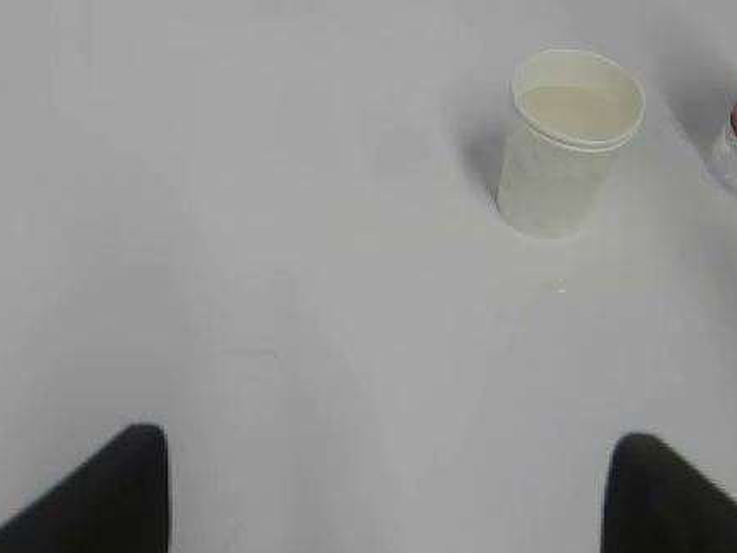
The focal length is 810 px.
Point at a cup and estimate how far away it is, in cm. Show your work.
Location: (576, 112)
Edges: (560, 236), (584, 52)
Size in the image = √((584 − 560)² + (236 − 52)²) = 186 px
Actual size ≈ 10.5 cm
Distance from the camera = focal length × actual size / size in the image = 810 × 10.5 / 186 = 45.7 cm
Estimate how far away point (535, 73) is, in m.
0.43
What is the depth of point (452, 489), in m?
0.38
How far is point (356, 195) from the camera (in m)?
0.49
